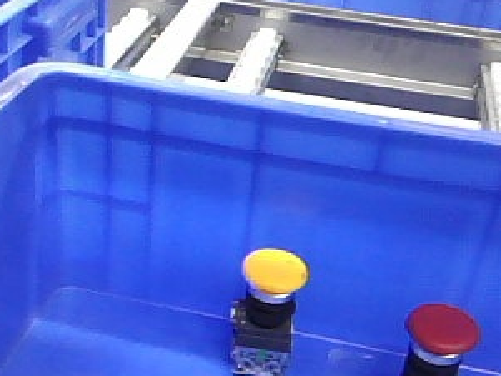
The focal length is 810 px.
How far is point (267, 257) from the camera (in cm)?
46.3
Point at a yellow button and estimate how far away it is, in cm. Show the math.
Pixel: (277, 272)
Endpoints: (243, 271), (307, 271)
Span in the image = 307 - 243 = 64 px
Actual span ≈ 3.5 cm
Distance from the camera = focal length * actual span / span in the image = 810 * 3.5 / 64 = 44.3 cm
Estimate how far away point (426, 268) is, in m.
0.473
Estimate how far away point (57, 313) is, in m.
0.524
